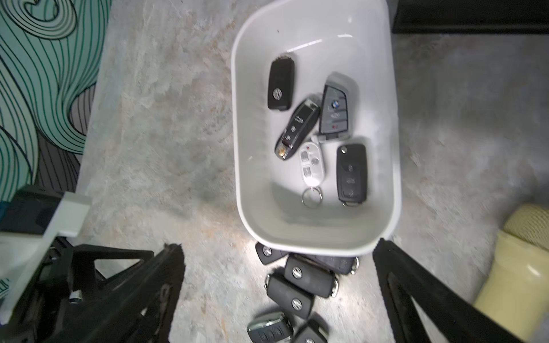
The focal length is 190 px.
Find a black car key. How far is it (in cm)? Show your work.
Location: (351, 153)
Opposite edges: (351, 144), (351, 205)
Size in the image = 205 - 144 = 61 px
True size ≈ 6.4 cm
Depth = focal length × true size / size in the image = 190 × 6.4 / 61 = 19.9 cm
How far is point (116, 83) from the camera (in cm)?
42.8
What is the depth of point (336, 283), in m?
0.231
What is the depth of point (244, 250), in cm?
28.4
